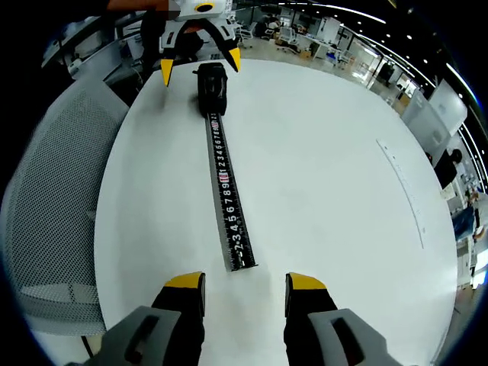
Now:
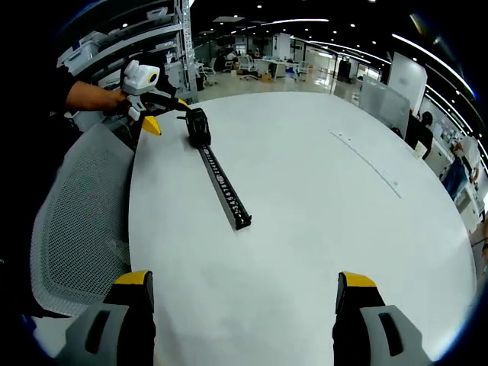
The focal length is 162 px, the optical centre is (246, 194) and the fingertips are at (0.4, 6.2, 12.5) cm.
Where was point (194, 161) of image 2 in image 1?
[196, 133]
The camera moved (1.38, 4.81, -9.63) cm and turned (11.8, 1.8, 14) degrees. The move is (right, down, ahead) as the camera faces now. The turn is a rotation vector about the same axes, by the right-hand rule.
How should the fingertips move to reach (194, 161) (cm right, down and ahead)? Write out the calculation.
Match in image 1: (196, 133)
Lens distortion: small
Corrected for the turn = (196, 133) rotated by (-11.8, -1.8, -14) degrees = (184, 182)
Shift in y = 182 - 161 = 21 px
Pixels from centre = 182 - 194 = -12 px
Depth = (focal length * move down - pixels from centre * move ahead) / shift = (162 * 4.81 - (-12) * (-9.63)) / 21 = (779.22 - 115.56) / 21 = 663.66 / 21 = 31.6 cm
Right of the camera: about -10.7 cm
Down from the camera: about -6.8 cm
Offset = (right, down, depth) - fingertips = (-10.7, -6.8, 31.6) - (0.4, 6.2, 12.5) = (-11.1, -13.0, 19.1) cm
Would the fingertips close on that exact spot? no
